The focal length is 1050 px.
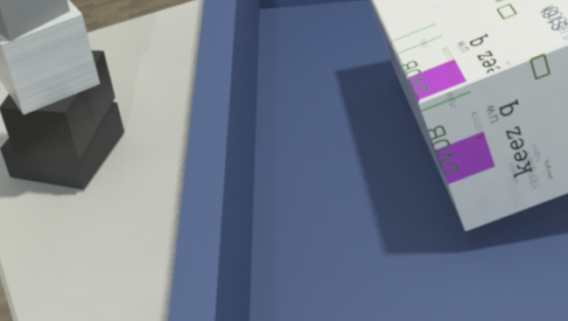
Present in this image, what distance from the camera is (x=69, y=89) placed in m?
0.445

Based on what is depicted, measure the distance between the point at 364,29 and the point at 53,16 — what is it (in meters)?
0.179

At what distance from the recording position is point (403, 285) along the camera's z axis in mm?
403

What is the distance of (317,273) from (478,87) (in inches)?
3.90

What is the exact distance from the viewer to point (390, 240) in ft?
1.386

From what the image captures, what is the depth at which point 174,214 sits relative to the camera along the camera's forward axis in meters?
0.451

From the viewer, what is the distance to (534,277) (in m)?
0.400

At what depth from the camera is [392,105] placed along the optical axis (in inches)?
19.32

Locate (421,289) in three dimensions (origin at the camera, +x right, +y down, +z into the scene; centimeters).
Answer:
(5.3, 4.9, 40.1)

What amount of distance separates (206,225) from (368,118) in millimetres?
169

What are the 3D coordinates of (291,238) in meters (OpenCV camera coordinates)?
(0.003, 0.032, 0.429)

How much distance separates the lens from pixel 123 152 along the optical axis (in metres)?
0.488

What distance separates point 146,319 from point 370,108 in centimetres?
15.3

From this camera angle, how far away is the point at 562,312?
38.5cm

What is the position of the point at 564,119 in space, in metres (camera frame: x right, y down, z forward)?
(0.102, -0.015, 0.382)

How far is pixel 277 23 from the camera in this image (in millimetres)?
555
